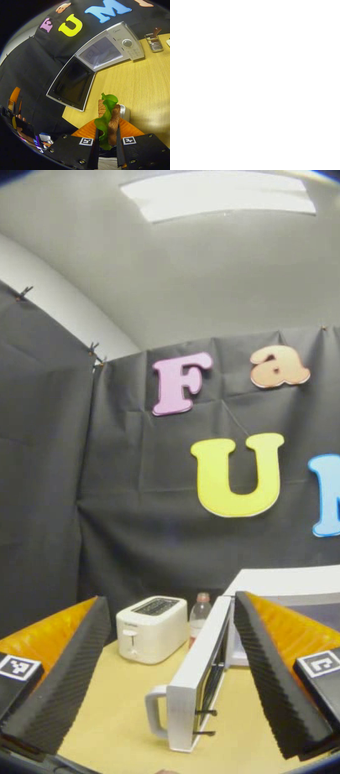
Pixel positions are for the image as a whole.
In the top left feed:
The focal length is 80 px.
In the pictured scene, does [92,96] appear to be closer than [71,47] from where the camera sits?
Yes

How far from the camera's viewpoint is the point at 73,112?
0.53m

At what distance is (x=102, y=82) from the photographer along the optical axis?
1.439 ft

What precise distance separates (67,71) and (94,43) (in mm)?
230

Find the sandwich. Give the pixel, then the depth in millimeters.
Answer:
[107,118], 104 millimeters

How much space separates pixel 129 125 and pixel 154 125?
13.0cm

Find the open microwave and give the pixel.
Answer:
(109, 48)

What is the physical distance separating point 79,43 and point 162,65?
832 mm

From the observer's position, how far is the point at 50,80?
1.40 m

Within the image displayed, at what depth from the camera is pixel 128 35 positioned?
0.22 m

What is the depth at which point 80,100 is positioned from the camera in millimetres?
423

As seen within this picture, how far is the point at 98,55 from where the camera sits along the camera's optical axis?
1.648ft

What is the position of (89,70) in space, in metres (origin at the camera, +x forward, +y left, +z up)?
(0.543, -0.029, 0.121)

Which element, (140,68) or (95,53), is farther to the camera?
(95,53)

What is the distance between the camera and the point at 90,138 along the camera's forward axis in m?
0.07

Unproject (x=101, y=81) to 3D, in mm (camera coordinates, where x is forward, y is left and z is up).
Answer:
(462, -100, 26)

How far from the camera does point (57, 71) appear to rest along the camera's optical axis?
4.149ft

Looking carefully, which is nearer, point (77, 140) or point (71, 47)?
point (77, 140)

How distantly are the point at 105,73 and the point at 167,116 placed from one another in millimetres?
439
